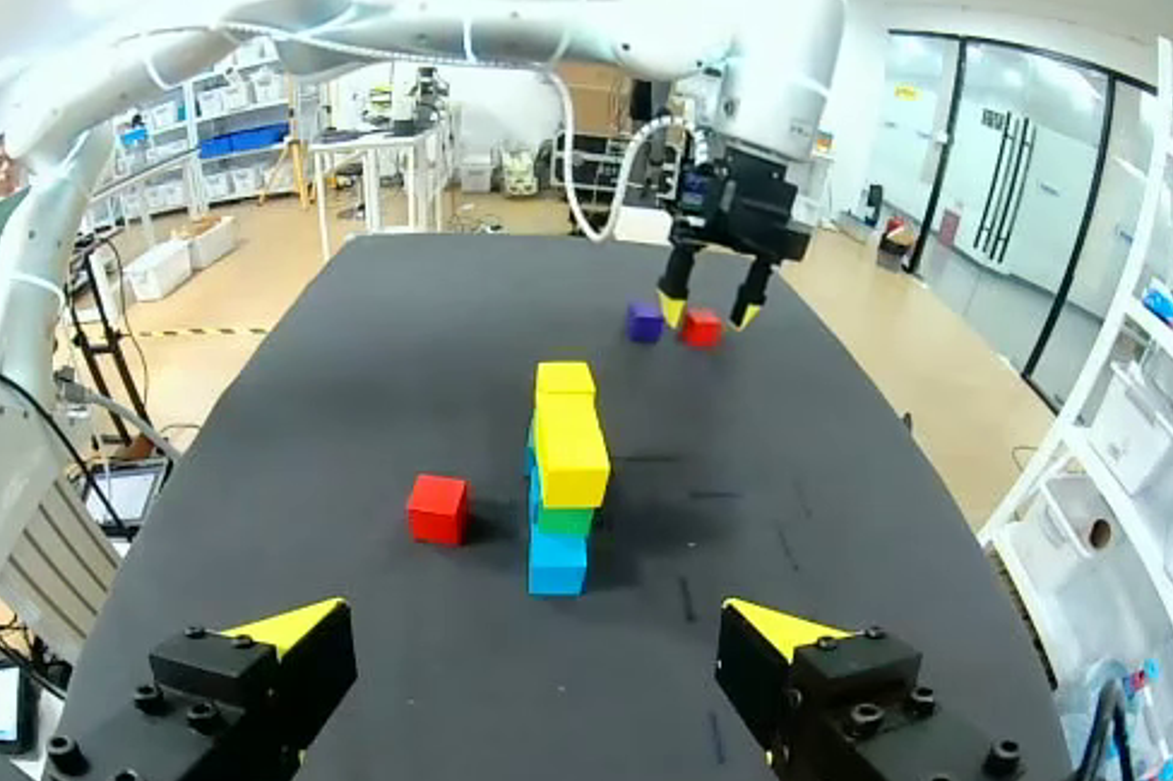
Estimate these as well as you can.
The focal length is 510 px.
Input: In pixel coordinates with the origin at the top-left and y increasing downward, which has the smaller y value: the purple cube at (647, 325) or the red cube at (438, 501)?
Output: The purple cube
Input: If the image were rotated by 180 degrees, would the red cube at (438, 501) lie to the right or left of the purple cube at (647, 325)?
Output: Right
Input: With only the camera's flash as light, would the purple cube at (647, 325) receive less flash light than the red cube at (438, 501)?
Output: Yes
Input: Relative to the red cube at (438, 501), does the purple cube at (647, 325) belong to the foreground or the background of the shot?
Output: The background
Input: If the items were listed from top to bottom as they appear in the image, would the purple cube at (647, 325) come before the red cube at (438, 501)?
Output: Yes
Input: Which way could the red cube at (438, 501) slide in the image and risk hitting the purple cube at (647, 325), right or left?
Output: Right
